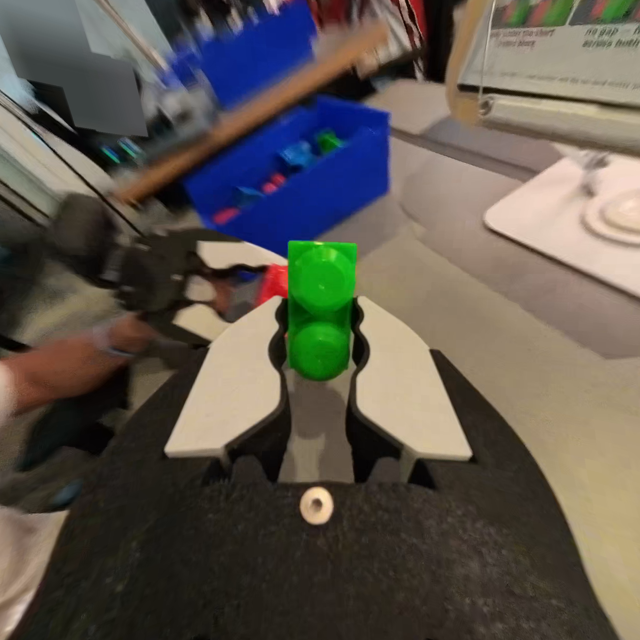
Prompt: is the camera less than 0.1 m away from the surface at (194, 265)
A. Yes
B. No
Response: B

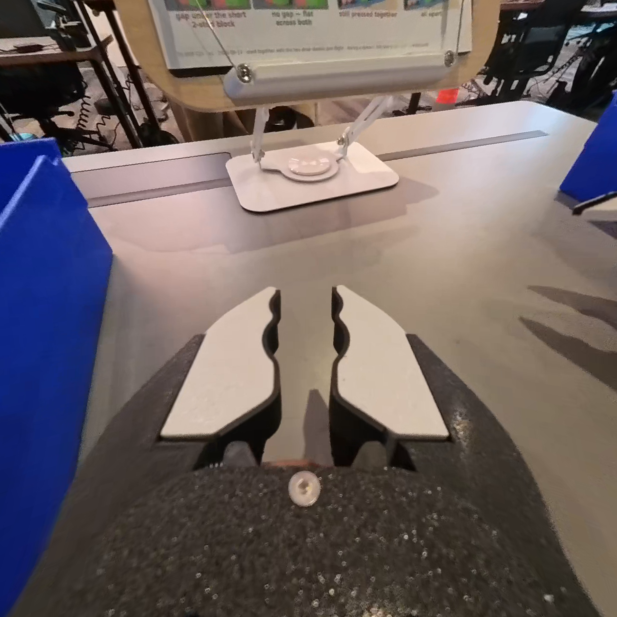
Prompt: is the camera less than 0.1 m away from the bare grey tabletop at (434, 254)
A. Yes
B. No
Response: B

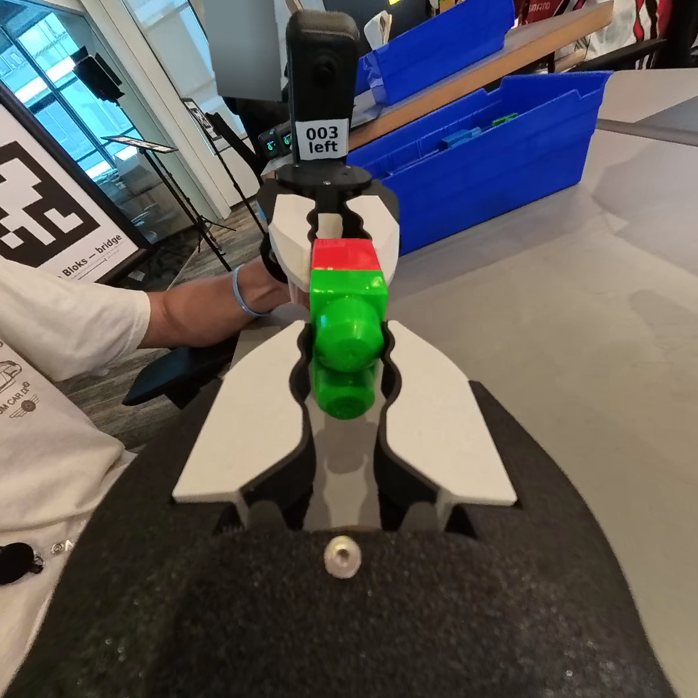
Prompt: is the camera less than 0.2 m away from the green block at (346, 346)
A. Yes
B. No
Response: A

